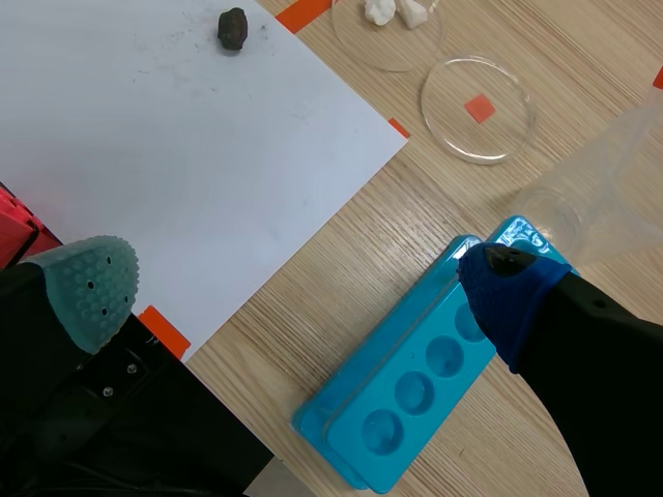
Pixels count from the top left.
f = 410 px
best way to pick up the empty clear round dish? Grip it gently by the rim so it doesn't crack or slip.
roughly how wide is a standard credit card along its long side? A standard credit card is about 85.6 mm along its long side.
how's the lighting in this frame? Fairly bright and even, soft shadows.
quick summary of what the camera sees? Two gripper fingers over a wood-look table with a white sheet holding a dark lump, clear round dishes, a clear plastic container and a blue rack with round wells.
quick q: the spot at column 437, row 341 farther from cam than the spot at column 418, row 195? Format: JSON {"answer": false}
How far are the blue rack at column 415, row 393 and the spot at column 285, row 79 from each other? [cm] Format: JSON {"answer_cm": 22.4}
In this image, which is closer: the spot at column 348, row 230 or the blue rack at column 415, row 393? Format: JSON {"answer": "blue rack at column 415, row 393"}
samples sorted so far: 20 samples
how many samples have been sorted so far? 20 samples have been sorted so far.
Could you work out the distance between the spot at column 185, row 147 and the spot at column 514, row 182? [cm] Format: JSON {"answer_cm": 23.3}
